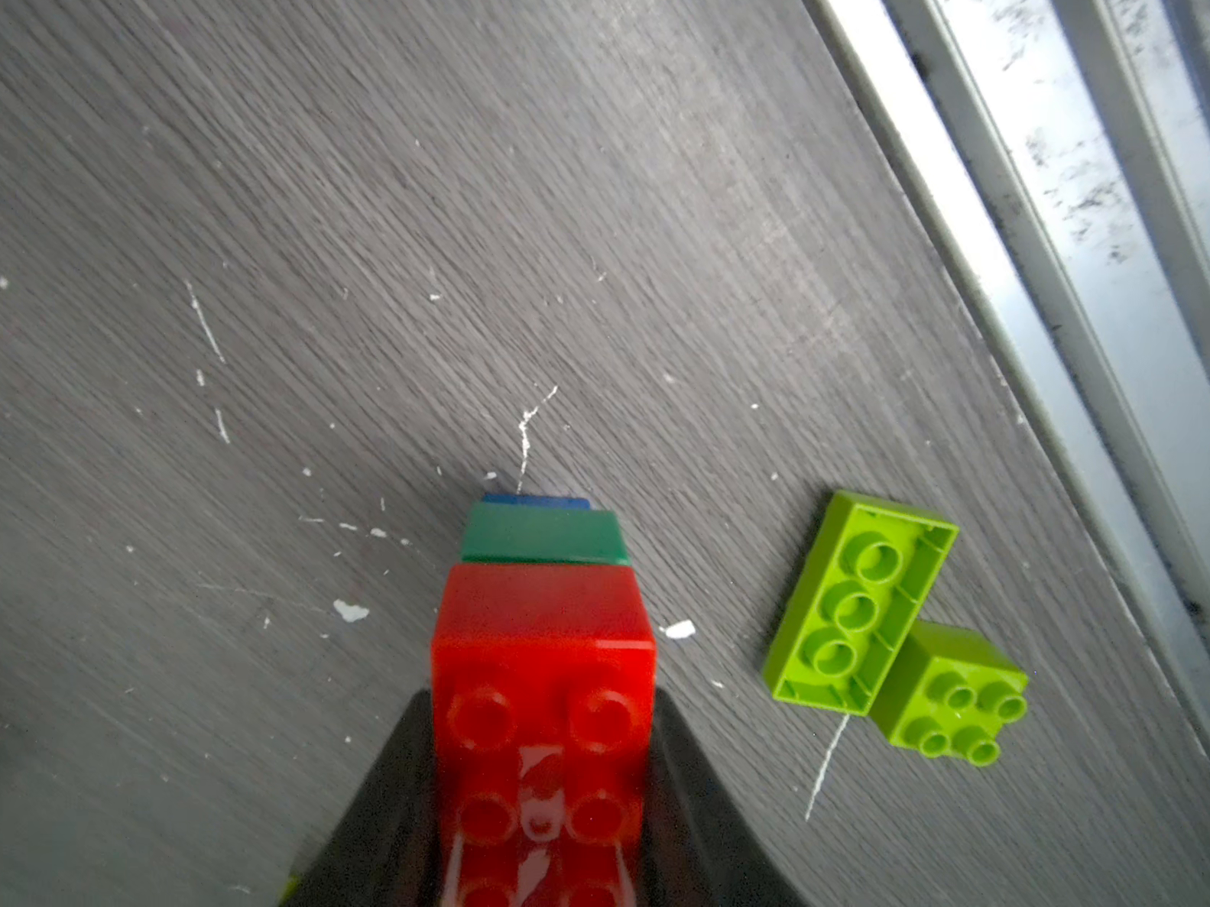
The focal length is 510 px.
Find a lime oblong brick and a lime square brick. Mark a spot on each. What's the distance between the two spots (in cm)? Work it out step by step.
Lime oblong brick: pixel (880, 549), depth ≈ 15.2 cm
Lime square brick: pixel (952, 691), depth ≈ 14.8 cm
Gap across the image ≈ 4.2 cm
Depth gap = 15.2 - 14.8 = 0.4 cm
Total distance = √(gap across the image² + depth gap²) = √(4.2² + 0.4²) = 4.2 cm
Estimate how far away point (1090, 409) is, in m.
0.15
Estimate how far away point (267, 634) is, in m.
0.17
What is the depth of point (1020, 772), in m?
0.19
